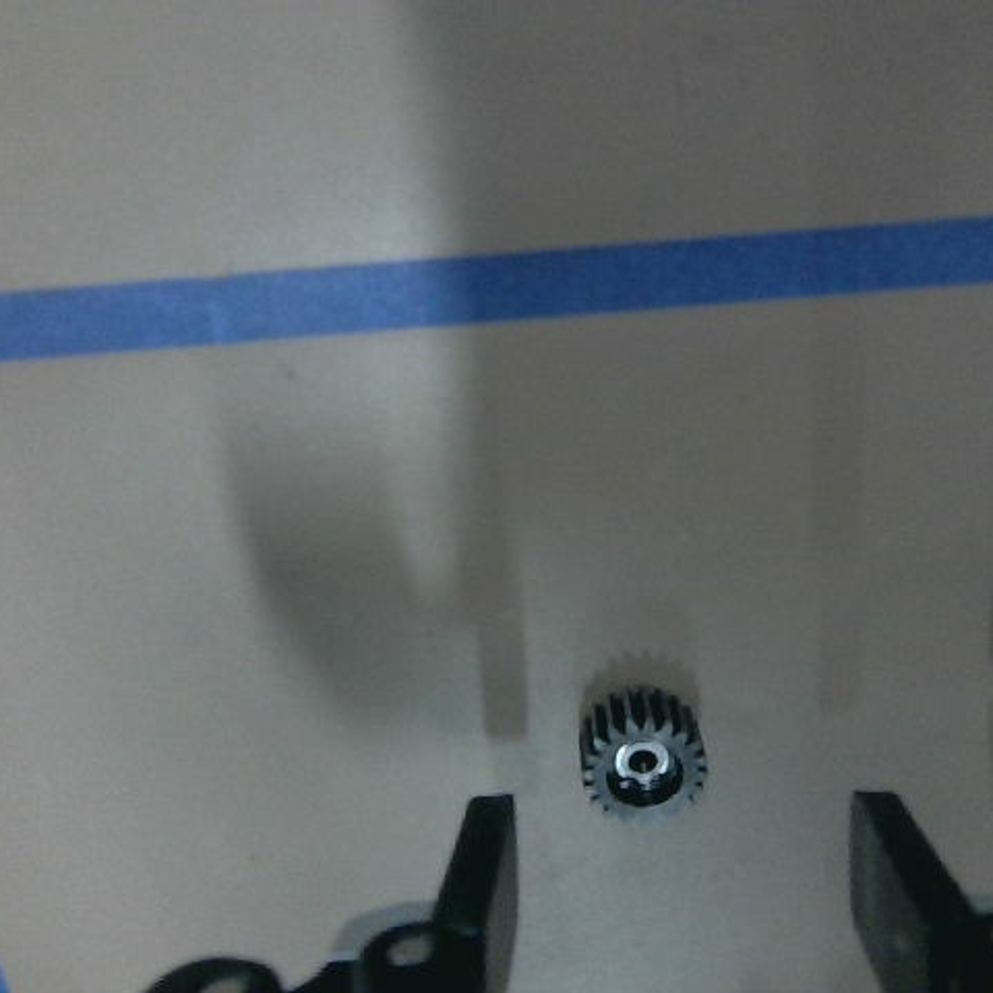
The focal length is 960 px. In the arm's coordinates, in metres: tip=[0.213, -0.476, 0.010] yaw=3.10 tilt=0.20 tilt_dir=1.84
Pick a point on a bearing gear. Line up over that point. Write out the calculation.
Bearing gear: at (640, 745)
Spot straight below the gripper: (677, 824)
Error right in the image ≈ -0.006 m
Error up in the image ≈ 0.015 m
Image right, in the arm's axes = (cos(yaw), sin(yaw)) = (cos(3.10), sin(3.10)) = (-0.999, 0.042)
Image up, in the arm's axes = (-sin(yaw), cos(yaw)) = (-0.042, -0.999)
Move = error right × image right + error up × image up = -0.006 × (-0.999, 0.042) + 0.015 × (-0.042, -0.999) = (0.005, -0.015) m
New position = tip + move = (0.213, -0.476) + (0.005, -0.015) = (0.218, -0.491) m
Length of the move = √(0.005² + (-0.015)²) = 0.016 m
Already lined up (within 0.02 m)? 0.016 < 0.02, so yes
